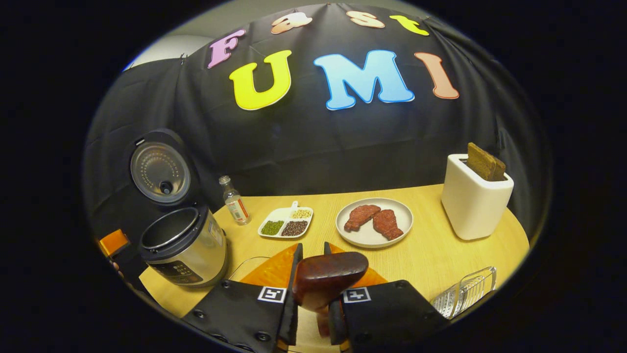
Work out which of point (381, 89) and point (288, 170) is closer to the camera.
point (381, 89)

Work out which of point (381, 161) and the wooden spoon @ (329, 279) is closer to the camera.
wooden spoon @ (329, 279)

Work out which of point (286, 241) and point (410, 239) is closer to the camera.
point (410, 239)

Please report the distance between the lens and point (211, 93). In millimetres, please.
570

Can you tell how far point (284, 84) is from the camera (millimetres)?
511

Between point (286, 241) and the wooden spoon @ (329, 279), how far is it (millimetres)?
390

Measure point (284, 84) to point (381, 161), straight line. In millimetres, please.
525

